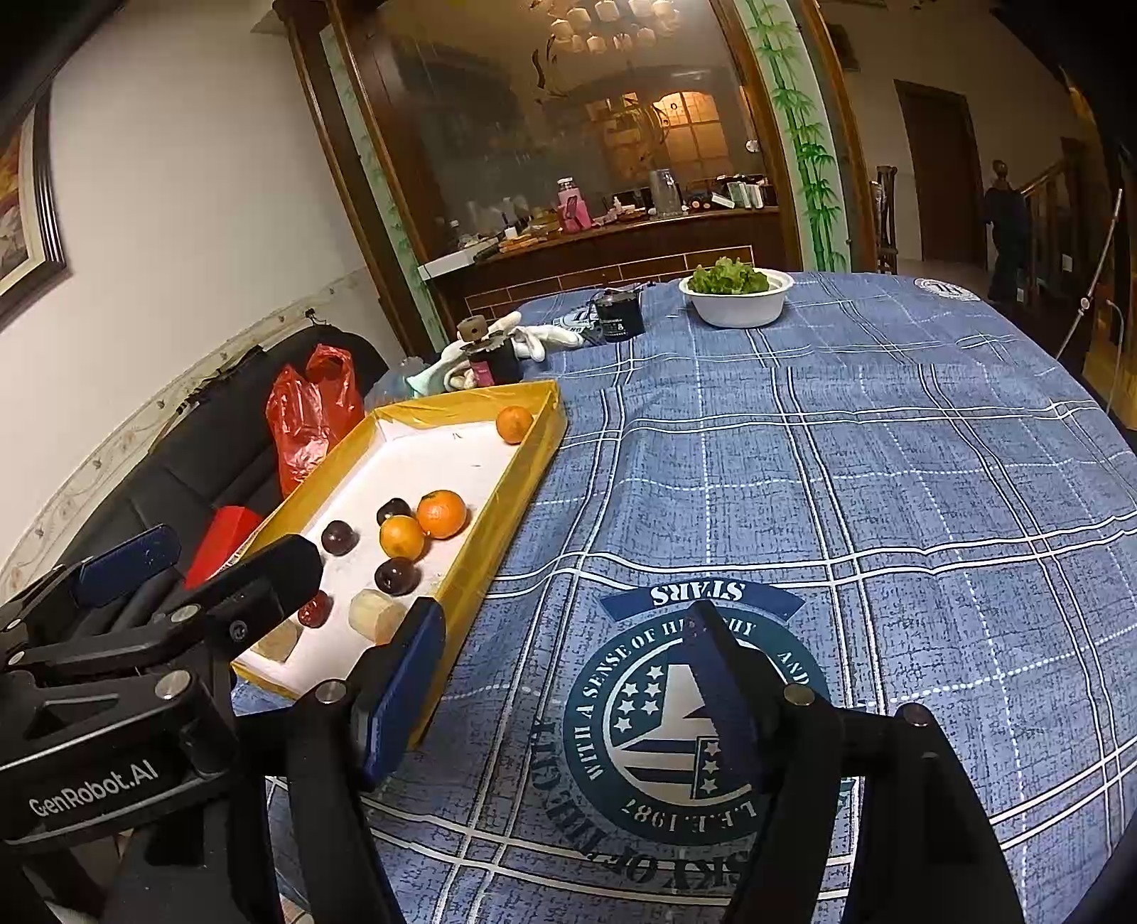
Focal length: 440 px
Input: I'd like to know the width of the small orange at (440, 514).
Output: 3.7 centimeters
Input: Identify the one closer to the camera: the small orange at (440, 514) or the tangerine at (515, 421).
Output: The small orange
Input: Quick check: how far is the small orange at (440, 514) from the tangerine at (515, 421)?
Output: 11.6 centimeters
